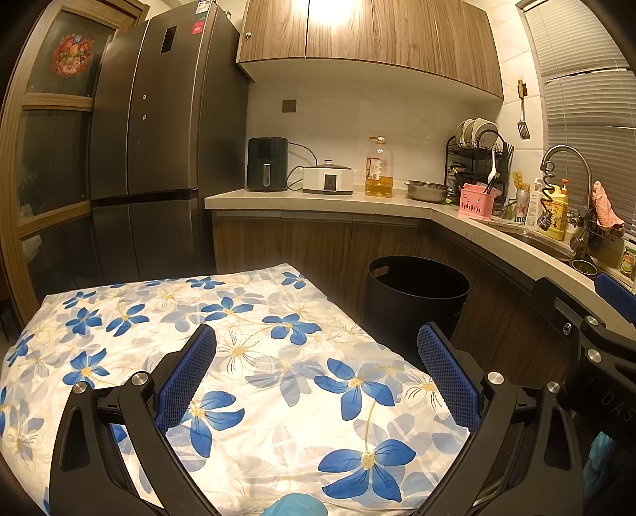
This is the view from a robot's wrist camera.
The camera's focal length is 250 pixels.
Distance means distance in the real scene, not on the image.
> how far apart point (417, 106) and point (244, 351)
Approximately 163.6 centimetres.
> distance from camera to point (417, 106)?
Approximately 125.8 centimetres.
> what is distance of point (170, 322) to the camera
Approximately 37.1 centimetres.
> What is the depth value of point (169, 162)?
Approximately 78.8 centimetres.
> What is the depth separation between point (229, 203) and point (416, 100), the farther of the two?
Approximately 28.5 centimetres.
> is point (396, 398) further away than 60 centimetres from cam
No.
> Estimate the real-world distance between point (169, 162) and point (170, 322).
Approximately 72.1 centimetres.
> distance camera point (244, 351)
Approximately 33.2 centimetres.
